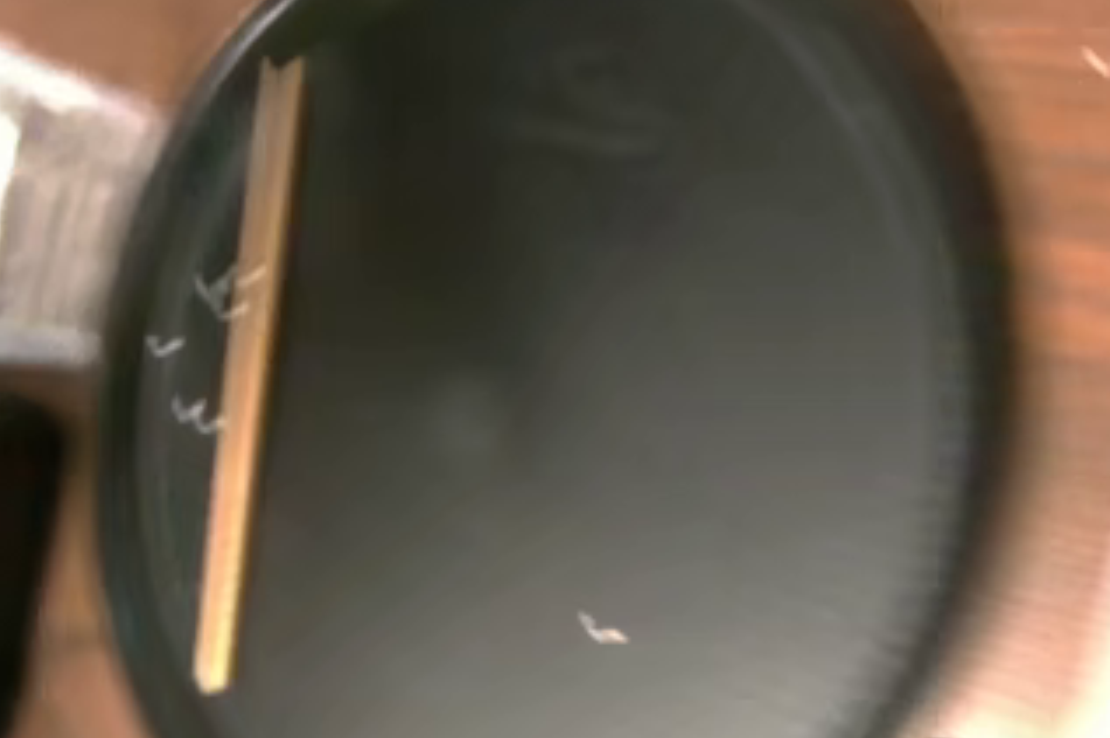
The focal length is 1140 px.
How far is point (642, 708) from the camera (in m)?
0.345
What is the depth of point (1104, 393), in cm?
29.2
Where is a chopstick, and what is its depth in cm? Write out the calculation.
Location: (267, 211)
Edges: (206, 690), (286, 62)
Apparent size = √((286 − 206)² + (690 − 62)²) = 633 px
Physical size ≈ 24.3 cm
Distance = focal length × physical size ÷ apparent size = 1140 × 24.3 ÷ 633 = 43.8 cm
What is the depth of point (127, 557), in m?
0.453
